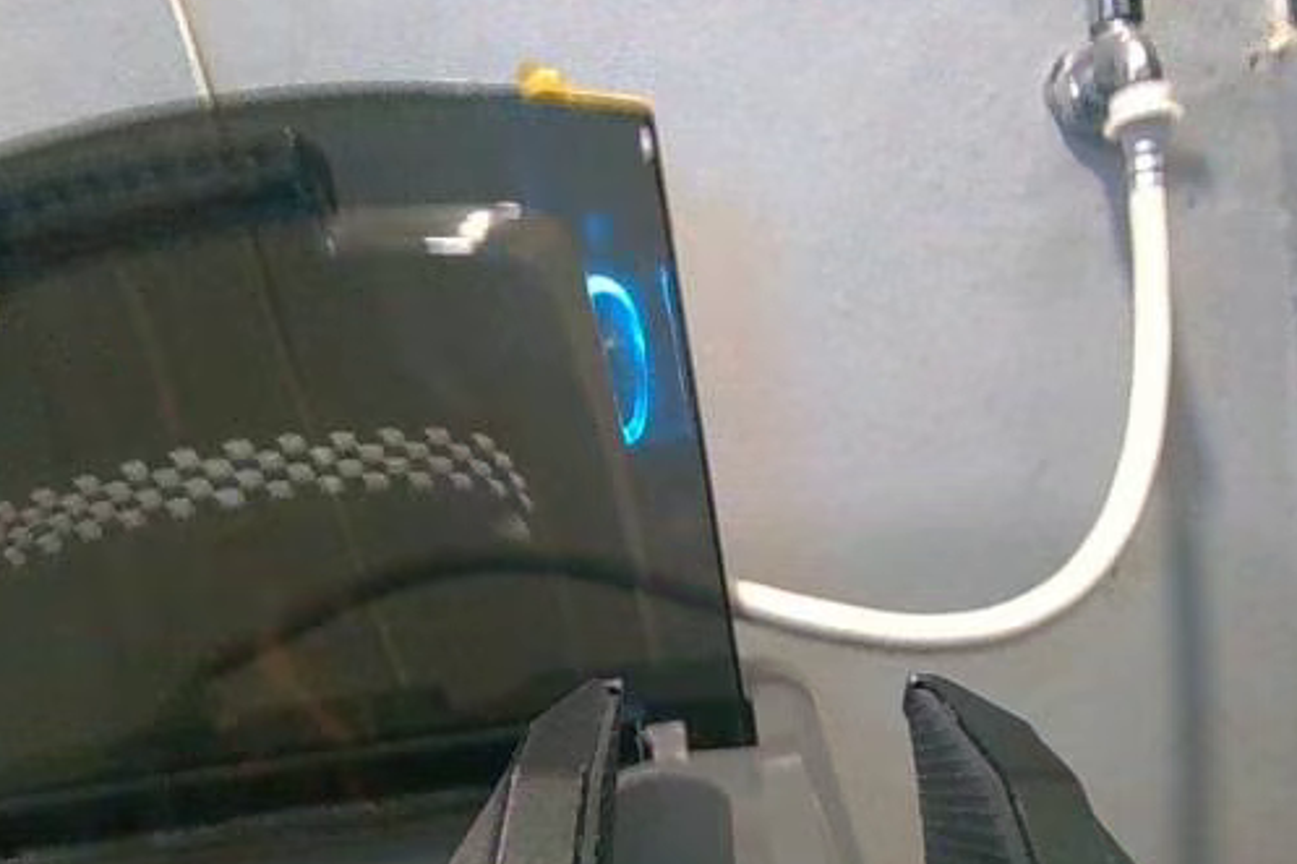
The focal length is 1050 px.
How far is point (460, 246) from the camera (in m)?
0.418
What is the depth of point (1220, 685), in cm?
61.5
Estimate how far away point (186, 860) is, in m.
0.454
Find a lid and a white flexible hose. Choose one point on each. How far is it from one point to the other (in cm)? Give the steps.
Lid: pixel (264, 429), depth ~ 43.8 cm
White flexible hose: pixel (1139, 126), depth ~ 55.2 cm
Gap in the image plane ~ 45.4 cm
Depth gap = 55.2 - 43.8 = 11.4 cm
Total distance = sqrt(gap in the image plane**2 + depth gap**2) = sqrt(45.4**2 + 11.4**2) = 46.8 cm
